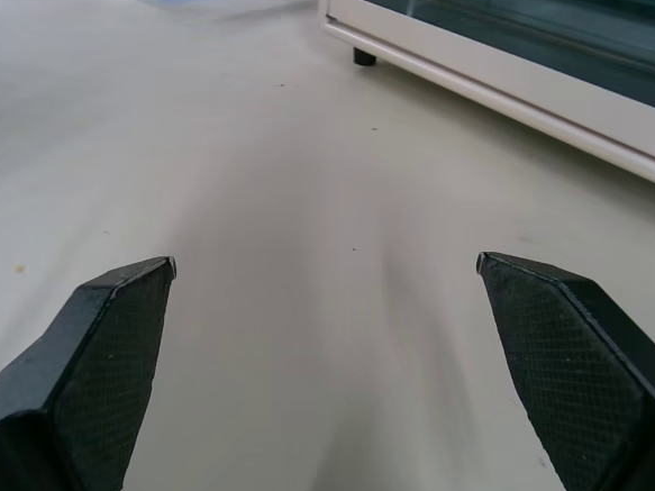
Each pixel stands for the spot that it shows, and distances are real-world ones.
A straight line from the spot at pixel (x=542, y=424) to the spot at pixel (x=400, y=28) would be 228 mm long.
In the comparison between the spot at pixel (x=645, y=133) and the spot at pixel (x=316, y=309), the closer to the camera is the spot at pixel (x=316, y=309).
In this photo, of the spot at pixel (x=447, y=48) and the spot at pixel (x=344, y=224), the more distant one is the spot at pixel (x=447, y=48).
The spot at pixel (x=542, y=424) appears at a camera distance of 79 mm.
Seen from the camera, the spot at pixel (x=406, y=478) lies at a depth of 110 mm.
